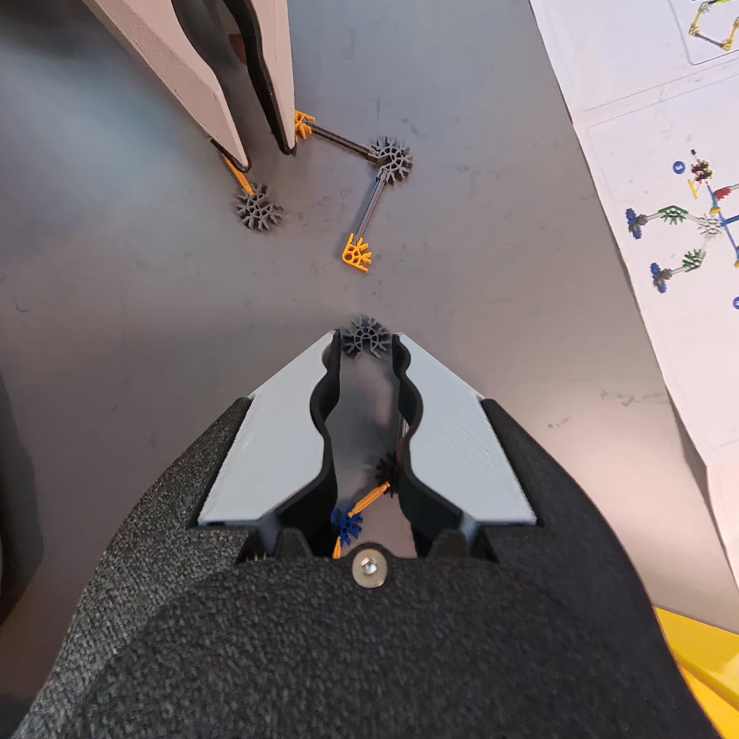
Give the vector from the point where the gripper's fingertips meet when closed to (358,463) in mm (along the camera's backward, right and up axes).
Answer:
(-4, -5, -62)

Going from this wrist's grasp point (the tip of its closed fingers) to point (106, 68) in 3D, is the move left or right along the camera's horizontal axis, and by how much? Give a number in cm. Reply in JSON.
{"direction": "left", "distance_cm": 12.9}

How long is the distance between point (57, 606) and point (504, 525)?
0.711 ft

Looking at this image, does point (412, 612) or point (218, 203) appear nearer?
point (412, 612)

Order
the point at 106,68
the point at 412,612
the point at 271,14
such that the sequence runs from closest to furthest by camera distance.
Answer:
the point at 412,612, the point at 271,14, the point at 106,68

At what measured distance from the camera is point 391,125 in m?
0.158

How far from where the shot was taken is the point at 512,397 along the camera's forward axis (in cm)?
16.0

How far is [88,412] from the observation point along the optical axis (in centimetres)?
15.2

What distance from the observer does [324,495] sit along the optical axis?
0.072m

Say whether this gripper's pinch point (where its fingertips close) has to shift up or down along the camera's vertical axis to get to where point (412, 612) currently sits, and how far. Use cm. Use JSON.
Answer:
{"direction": "down", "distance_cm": 5.1}

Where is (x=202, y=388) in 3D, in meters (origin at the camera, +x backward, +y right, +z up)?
(-0.154, -0.083, -0.009)

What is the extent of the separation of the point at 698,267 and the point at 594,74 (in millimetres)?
114

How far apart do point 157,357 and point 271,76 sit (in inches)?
5.08

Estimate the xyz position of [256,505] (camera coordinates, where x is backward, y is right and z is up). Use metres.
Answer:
(-0.065, -0.024, -0.029)

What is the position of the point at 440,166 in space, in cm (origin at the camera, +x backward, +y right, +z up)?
(-15.8, 3.6, 10.4)

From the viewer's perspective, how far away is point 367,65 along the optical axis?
15.7cm

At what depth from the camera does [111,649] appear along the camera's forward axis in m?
0.046

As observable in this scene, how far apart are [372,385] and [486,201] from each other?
0.365 feet

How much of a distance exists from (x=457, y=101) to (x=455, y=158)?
2.9 centimetres

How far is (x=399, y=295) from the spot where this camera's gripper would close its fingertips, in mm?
28

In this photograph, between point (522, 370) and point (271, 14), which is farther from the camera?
point (522, 370)

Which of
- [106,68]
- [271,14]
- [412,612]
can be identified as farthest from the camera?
[106,68]

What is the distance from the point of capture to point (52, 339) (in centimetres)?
15.1

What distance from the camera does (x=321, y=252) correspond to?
15.6 centimetres

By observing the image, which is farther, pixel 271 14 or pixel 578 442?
pixel 578 442

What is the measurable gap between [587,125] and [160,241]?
226 millimetres

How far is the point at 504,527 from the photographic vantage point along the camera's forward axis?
0.062 m
